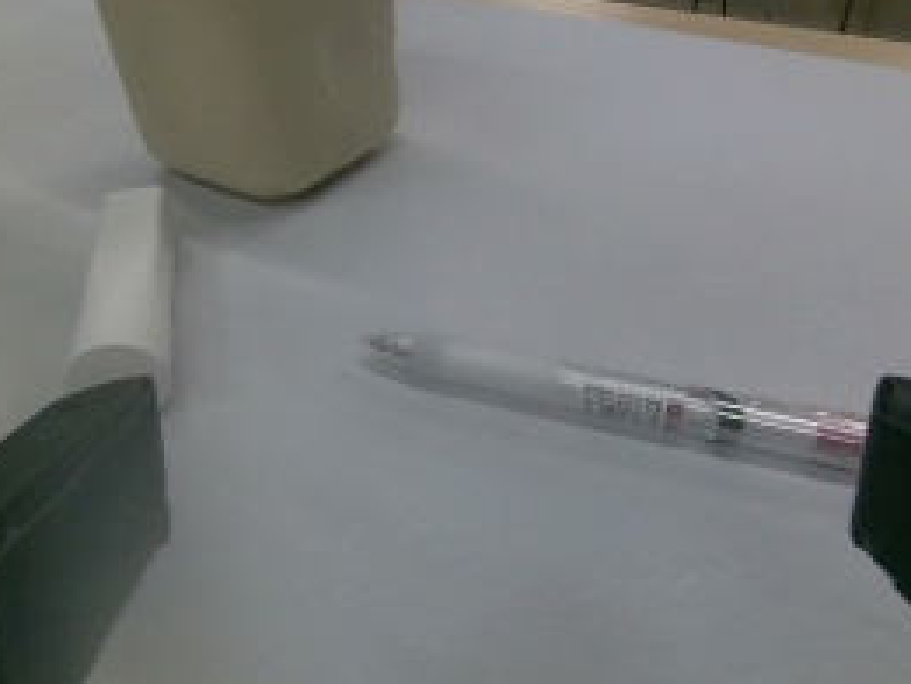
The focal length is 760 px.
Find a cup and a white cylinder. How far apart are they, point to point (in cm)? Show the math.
Cup: pixel (239, 50), depth ≈ 22.9 cm
White cylinder: pixel (123, 294), depth ≈ 19.3 cm
Gap across the image ≈ 7.9 cm
Depth gap = 22.9 - 19.3 = 3.6 cm
Distance = √(gap across the image² + depth gap²) = √(7.9² + 3.6²) = 8.7 cm
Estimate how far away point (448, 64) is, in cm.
36.4
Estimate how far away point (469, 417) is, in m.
0.187
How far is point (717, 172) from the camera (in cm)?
27.4
